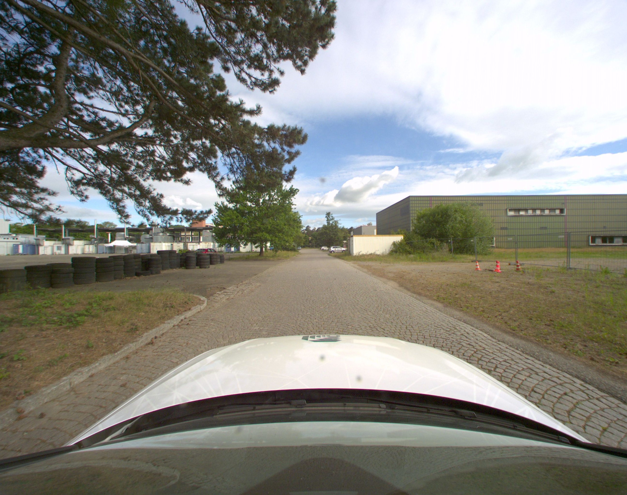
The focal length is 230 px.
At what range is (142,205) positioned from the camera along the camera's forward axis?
8.69m

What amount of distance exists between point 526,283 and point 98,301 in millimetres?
13160

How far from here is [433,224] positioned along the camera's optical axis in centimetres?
2830

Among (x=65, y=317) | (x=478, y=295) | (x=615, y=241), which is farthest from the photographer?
(x=615, y=241)

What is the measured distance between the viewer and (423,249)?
88.5 feet

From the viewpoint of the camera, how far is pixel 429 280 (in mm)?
10124

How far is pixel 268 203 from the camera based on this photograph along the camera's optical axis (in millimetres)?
31077

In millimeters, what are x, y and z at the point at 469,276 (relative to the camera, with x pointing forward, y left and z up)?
(10727, -6912, -1392)

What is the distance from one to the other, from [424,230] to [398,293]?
81.1 ft

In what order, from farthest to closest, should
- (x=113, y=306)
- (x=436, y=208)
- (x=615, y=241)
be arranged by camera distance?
(x=615, y=241), (x=436, y=208), (x=113, y=306)

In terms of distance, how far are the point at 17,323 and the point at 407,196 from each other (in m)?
46.2

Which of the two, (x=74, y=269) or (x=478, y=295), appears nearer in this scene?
(x=478, y=295)

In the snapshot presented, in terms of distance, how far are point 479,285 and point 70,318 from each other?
1109 centimetres

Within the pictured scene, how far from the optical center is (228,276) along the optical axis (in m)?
12.3

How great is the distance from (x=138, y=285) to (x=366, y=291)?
899 cm

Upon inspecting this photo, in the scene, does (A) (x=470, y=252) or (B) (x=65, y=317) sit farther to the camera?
(A) (x=470, y=252)

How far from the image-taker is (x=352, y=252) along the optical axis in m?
29.4

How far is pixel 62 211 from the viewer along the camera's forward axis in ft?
22.9

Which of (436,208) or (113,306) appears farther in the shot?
(436,208)

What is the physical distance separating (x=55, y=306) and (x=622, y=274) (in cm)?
1824

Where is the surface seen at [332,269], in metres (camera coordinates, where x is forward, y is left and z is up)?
(15.56, -0.95, -1.52)

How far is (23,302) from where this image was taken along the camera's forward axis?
4.41 m

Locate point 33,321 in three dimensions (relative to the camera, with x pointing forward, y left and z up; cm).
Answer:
(373, 453, -119)
